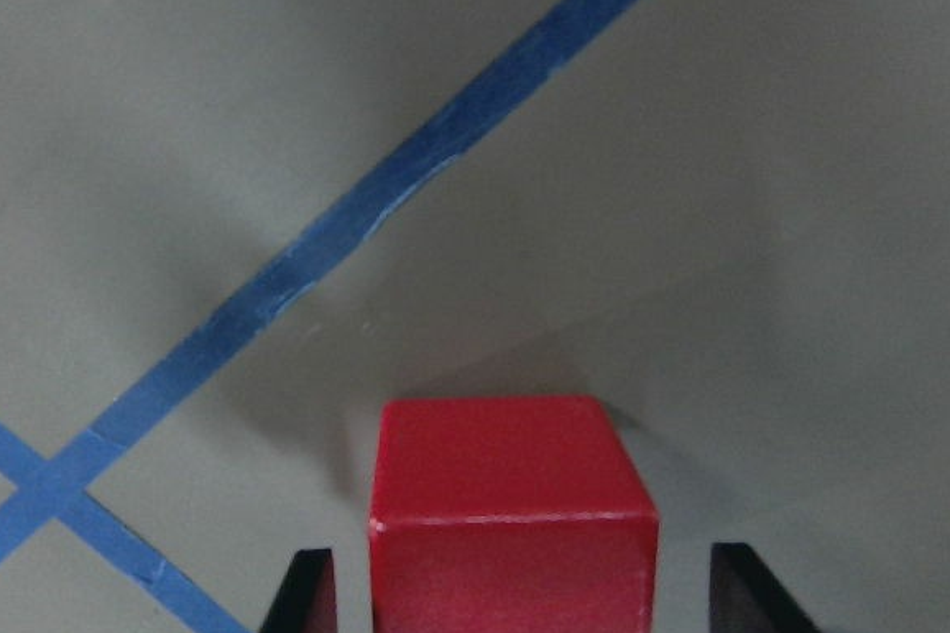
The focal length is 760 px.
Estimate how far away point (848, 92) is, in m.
0.160
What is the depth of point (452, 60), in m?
0.154
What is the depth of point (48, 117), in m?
0.152
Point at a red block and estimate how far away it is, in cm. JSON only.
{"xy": [515, 522], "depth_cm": 12.8}
